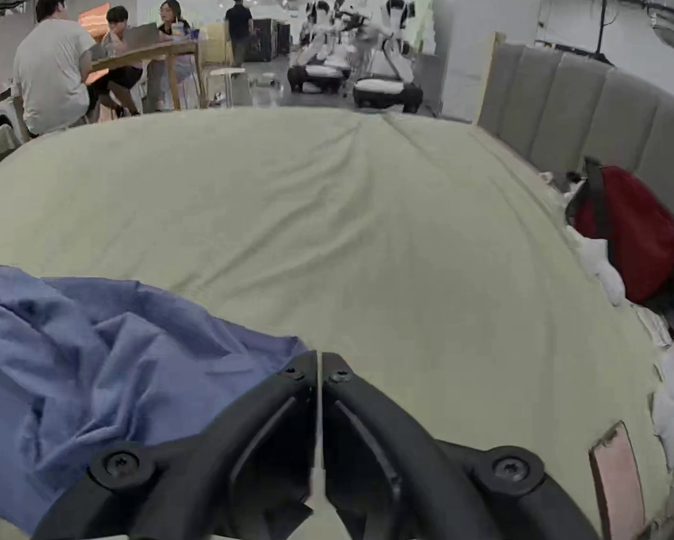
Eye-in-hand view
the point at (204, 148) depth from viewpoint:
49.3 centimeters
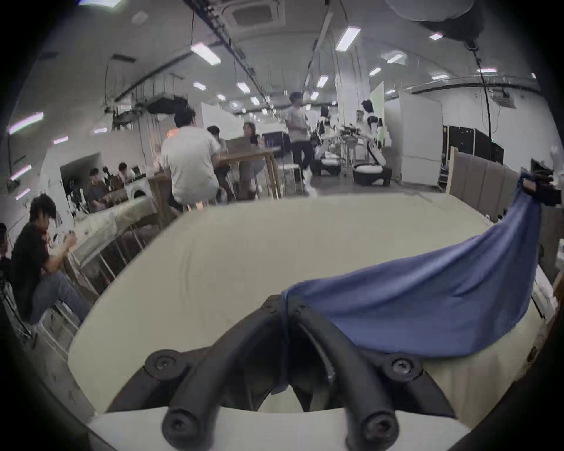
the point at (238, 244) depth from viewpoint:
61.2 centimeters
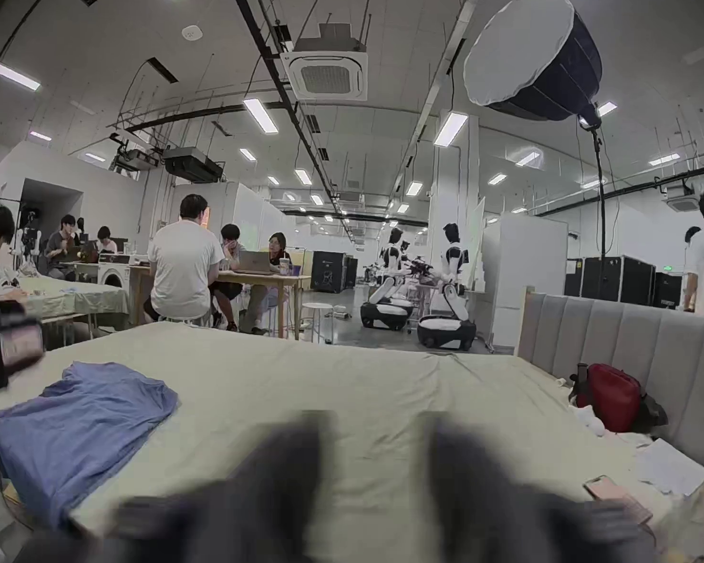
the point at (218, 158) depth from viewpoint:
688.4 centimeters
